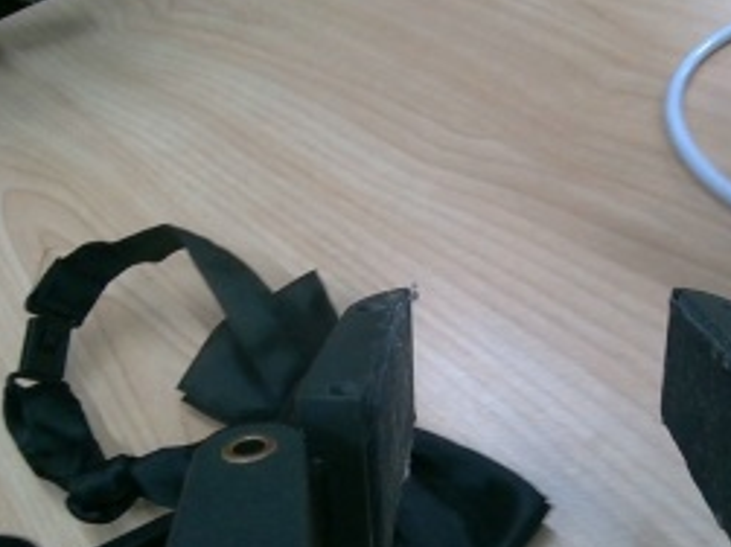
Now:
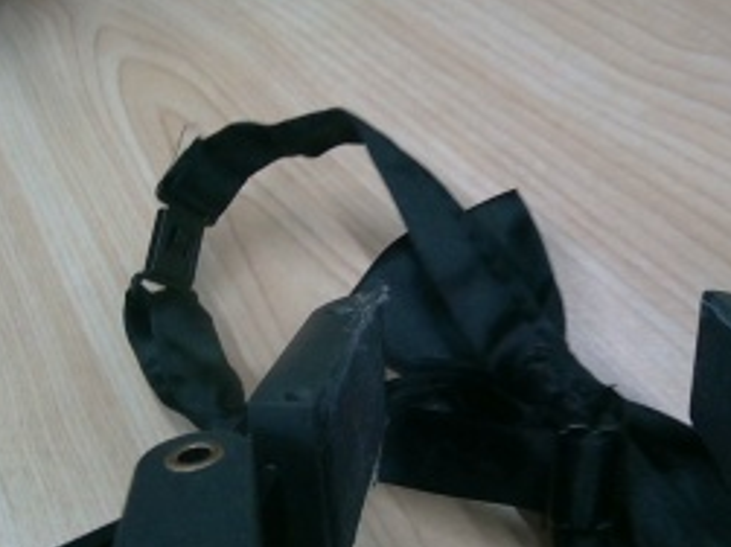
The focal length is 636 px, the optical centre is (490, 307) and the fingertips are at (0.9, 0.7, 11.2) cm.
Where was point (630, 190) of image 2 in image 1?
[418, 257]
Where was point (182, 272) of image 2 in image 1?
[51, 367]
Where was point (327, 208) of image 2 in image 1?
[180, 299]
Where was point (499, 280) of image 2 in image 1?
[294, 345]
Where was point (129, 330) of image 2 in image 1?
[8, 420]
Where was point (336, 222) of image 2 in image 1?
[186, 311]
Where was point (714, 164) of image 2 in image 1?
[484, 228]
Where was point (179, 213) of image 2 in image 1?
[47, 320]
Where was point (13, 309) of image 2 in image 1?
out of view
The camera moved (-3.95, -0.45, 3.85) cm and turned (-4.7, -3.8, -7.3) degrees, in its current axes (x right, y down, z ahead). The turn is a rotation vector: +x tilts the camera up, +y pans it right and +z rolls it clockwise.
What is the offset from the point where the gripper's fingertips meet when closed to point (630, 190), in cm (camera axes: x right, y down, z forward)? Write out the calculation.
In image 1: (418, 257)
Lens distortion: small
Without the rotation = (418, 257) rotated by (4.7, 3.8, 7.3) degrees = (470, 198)
Parallax in x = 470 - 630 = -160 px
Pixels from centre = 470 - 490 = -20 px
Depth = (focal length · move right - pixels from centre · move ahead) / parallax = (636 · (-3.95) - (-20) · 3.85) / (-160) = (-2512.2 - (-77)) / (-160) = -2435.2 / (-160) = 15.2 cm
Right of the camera = (x - centre x) · depth / focal length = (630 - 490) · 15.2 / 636 = 3.3 cm
Down from the camera = (y - centre y) · depth / focal length = (190 - 307) · 15.2 / 636 = -2.8 cm
Offset = (right, down, depth) - fingertips = (3.3, -2.8, 15.2) - (0.9, 0.7, 11.2) = (2.4, -3.5, 4.0) cm
Between the fingers? no
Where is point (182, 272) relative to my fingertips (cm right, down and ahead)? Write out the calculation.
In image 1: (51, 367)
Lens distortion: small
Without the rotation = (51, 367) rotated by (4.7, 3.8, 7.3) degrees = (110, 262)
Parallax in x = 110 - 182 = -72 px
Pixels from centre = 110 - 490 = -380 px
Depth = (focal length · move right - pixels from centre · move ahead) / parallax = (636 · (-3.95) - (-380) · 3.85) / (-72) = (-2512.2 - (-1463)) / (-72) = -1049.2 / (-72) = 14.6 cm
Right of the camera = (x - centre x) · depth / focal length = (182 - 490) · 14.6 / 636 = -7.1 cm
Down from the camera = (y - centre y) · depth / focal length = (272 - 307) · 14.6 / 636 = -0.8 cm
Offset = (right, down, depth) - fingertips = (-7.1, -0.8, 14.6) - (0.9, 0.7, 11.2) = (-8.0, -1.5, 3.4) cm
Between the fingers? no
